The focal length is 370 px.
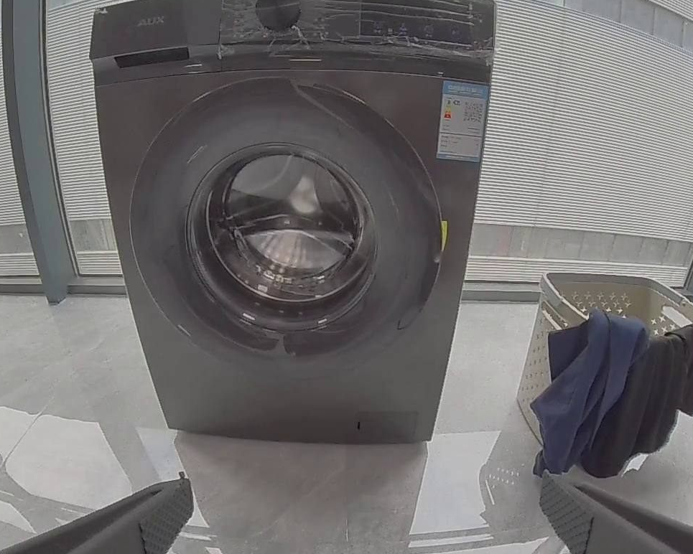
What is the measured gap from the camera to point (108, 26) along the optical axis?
43.3 cm

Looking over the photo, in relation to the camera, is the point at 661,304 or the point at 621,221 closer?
the point at 661,304

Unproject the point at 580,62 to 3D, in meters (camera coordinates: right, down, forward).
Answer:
(0.854, -0.806, 1.128)

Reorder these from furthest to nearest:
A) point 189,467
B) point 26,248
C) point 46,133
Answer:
point 26,248
point 46,133
point 189,467

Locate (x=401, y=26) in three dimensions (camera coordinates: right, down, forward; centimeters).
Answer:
(6.9, -33.1, 43.7)

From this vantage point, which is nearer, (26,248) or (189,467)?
(189,467)

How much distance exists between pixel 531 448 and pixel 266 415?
596 millimetres

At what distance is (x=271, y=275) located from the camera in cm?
61.3

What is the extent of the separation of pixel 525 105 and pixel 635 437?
1127mm

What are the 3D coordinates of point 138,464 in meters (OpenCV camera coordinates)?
(-0.447, 0.395, 0.682)

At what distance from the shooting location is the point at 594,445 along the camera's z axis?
64.7cm

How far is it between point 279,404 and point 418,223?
1.446 feet

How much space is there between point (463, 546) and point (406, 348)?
37.6 cm

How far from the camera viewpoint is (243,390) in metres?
0.700

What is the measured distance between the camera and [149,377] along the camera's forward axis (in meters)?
0.947

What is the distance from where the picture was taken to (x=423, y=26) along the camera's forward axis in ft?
1.432

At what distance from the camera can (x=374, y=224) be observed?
1.850 ft

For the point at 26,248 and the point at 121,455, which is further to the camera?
the point at 26,248

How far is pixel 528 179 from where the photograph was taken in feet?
4.325

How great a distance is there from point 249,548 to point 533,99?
1544 millimetres

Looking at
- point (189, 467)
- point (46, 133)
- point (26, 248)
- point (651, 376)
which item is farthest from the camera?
point (26, 248)

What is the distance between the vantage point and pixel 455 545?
55.1cm

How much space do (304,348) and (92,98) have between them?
49.25 inches
